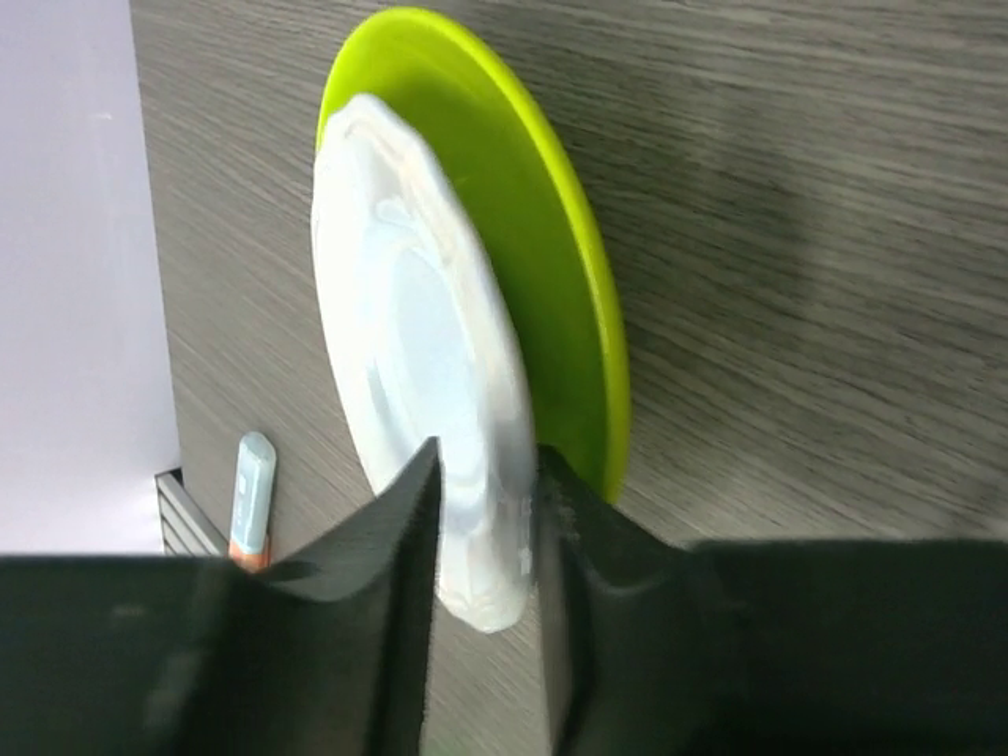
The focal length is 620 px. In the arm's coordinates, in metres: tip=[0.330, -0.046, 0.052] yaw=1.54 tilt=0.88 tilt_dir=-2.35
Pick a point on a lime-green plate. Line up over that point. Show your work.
Lime-green plate: pixel (552, 237)
Going straight down, the gripper lands at: (542, 432)
Offset right in the image ≈ 0.003 m
Offset up in the image ≈ 0.051 m
Image right, in the arm's axes = (cos(yaw), sin(yaw)) = (cos(1.54), sin(1.54)) = (0.031, 1.000)
Image up, in the arm's axes = (-sin(yaw), cos(yaw)) = (-1.000, 0.031)
Move = offset right × image right + offset up × image up = 0.003 × (0.031, 1.000) + 0.051 × (-1.000, 0.031) = (-0.051, 0.005) m
New position = tip + move = (0.330, -0.046) + (-0.051, 0.005) = (0.279, -0.041) m
Distance to move = √((-0.051)² + 0.005²) = 0.051 m
Already lined up (within 0.02 m)? 0.051 ≥ 0.02, so no
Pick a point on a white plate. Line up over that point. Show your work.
White plate: pixel (411, 315)
Going straight down, the gripper lands at: (542, 432)
Offset right in the image ≈ -0.040 m
Offset up in the image ≈ 0.027 m
Image right, in the arm's axes = (cos(yaw), sin(yaw)) = (cos(1.54), sin(1.54)) = (0.031, 1.000)
Image up, in the arm's axes = (-sin(yaw), cos(yaw)) = (-1.000, 0.031)
Move = offset right × image right + offset up × image up = -0.040 × (0.031, 1.000) + 0.027 × (-1.000, 0.031) = (-0.028, -0.039) m
New position = tip + move = (0.330, -0.046) + (-0.028, -0.039) = (0.302, -0.085) m
Distance to move = √((-0.028)² + (-0.039)²) = 0.048 m
Already lined up (within 0.02 m)? 0.048 ≥ 0.02, so no
